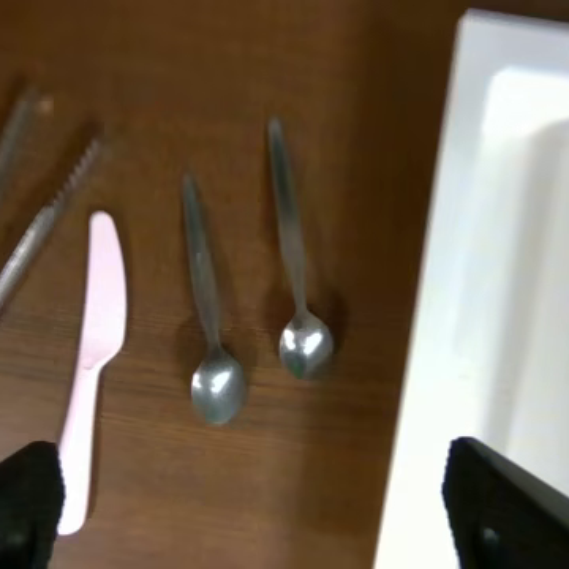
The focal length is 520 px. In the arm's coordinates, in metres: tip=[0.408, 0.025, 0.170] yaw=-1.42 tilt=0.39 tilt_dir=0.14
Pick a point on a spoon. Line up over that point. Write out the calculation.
Spoon: at (304, 348)
Spot straight below the gripper: (253, 326)
Offset right in the picture ~ 0.027 m
Offset up in the picture ~ -0.010 m
Picture right, in the arm's axes = (cos(yaw), sin(yaw)) = (cos(-1.42), sin(-1.42)) = (0.150, -0.989)
Picture up, in the arm's axes = (-sin(yaw), cos(yaw)) = (0.989, 0.150)
Move = offset right * picture right + offset up * picture up = 0.027 * (0.150, -0.989) + (-0.010) * (0.989, 0.150) = (-0.006, -0.028) m
Goal = tip + move = (0.408, 0.025) + (-0.006, -0.028) = (0.402, -0.003) m
Distance to move = sqrt((-0.006)**2 + (-0.028)**2) = 0.029 m
Lined up before the move (within 0.02 m)? 0.029 >= 0.02, so no
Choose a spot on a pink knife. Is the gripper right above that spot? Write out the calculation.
Pink knife: at (103, 326)
Spot straight below the gripper: (253, 326)
Offset right in the picture ~ -0.079 m
Offset up in the picture ~ 0.000 m
Picture right, in the arm's axes = (cos(yaw), sin(yaw)) = (cos(-1.42), sin(-1.42)) = (0.150, -0.989)
Picture up, in the arm's axes = (-sin(yaw), cos(yaw)) = (0.989, 0.150)
Move = offset right * picture right + offset up * picture up = -0.079 * (0.150, -0.989) + 0.000 * (0.989, 0.150) = (-0.012, 0.078) m
Goal = tip + move = (0.408, 0.025) + (-0.012, 0.078) = (0.396, 0.103) m
Distance to move = sqrt((-0.012)**2 + 0.078**2) = 0.079 m
Lined up (within 0.02 m)? 0.079 >= 0.02, so no
